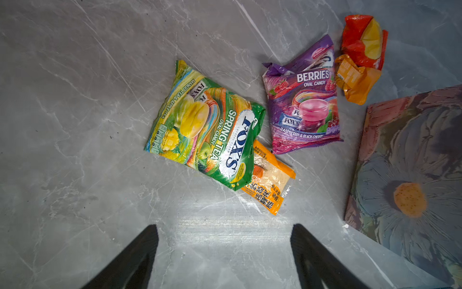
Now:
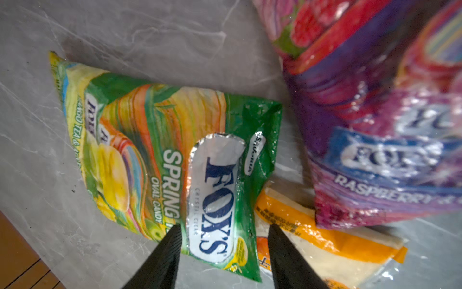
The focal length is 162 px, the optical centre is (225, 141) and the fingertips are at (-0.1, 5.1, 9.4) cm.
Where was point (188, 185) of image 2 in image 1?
[235, 125]
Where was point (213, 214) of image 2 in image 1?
[239, 142]
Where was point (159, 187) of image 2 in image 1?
[222, 124]
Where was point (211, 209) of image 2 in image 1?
[240, 139]
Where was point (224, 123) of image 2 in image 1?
[251, 108]
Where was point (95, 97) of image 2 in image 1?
[205, 83]
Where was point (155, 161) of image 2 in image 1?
[225, 113]
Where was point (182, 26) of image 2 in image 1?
[237, 77]
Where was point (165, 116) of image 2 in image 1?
[232, 99]
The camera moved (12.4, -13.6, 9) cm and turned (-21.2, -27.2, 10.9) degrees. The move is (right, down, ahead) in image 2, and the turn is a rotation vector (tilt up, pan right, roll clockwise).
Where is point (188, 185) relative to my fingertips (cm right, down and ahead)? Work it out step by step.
In image 1: (235, 125)
Lens distortion: small
Without the rotation = (235, 125) rotated by (21.2, 27.2, -10.9) degrees = (318, 38)
Disparity in y = 38 − 185 = -147 px
Pixels from centre = 38 − 141 = -103 px
Depth = (focal length × move down − pixels from centre × move ahead) ÷ disparity = (162 × (-13.6) − (-103) × 9) ÷ (-147) = (-2203.2 − (-927)) ÷ (-147) = -1276.2 ÷ (-147) = 8.7 cm
Right of the camera ≈ -2.0 cm
Down from the camera ≈ 2.2 cm
Offset = (right, down, depth) − fingertips = (-2.0, 2.2, 8.7) − (-0.1, 5.1, 9.4) = (-1.9, -2.9, -0.7) cm
Would the fingertips close on that exact spot? no
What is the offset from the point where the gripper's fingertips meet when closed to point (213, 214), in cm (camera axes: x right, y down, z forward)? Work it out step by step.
In image 1: (239, 142)
Lens distortion: small
Without the rotation = (239, 142) rotated by (21.2, 27.2, -10.9) degrees = (325, 60)
Disparity in y = 60 − 214 = -154 px
Pixels from centre = 60 − 141 = -81 px
Depth = (focal length × move down − pixels from centre × move ahead) ÷ disparity = (162 × (-13.6) − (-81) × 9) ÷ (-154) = (-2203.2 − (-729)) ÷ (-154) = -1474.2 ÷ (-154) = 9.6 cm
Right of the camera ≈ -0.7 cm
Down from the camera ≈ 4.0 cm
Offset = (right, down, depth) − fingertips = (-0.7, 4.0, 9.6) − (-0.1, 5.1, 9.4) = (-0.6, -1.1, 0.2) cm
Would the fingertips close on that exact spot? maybe
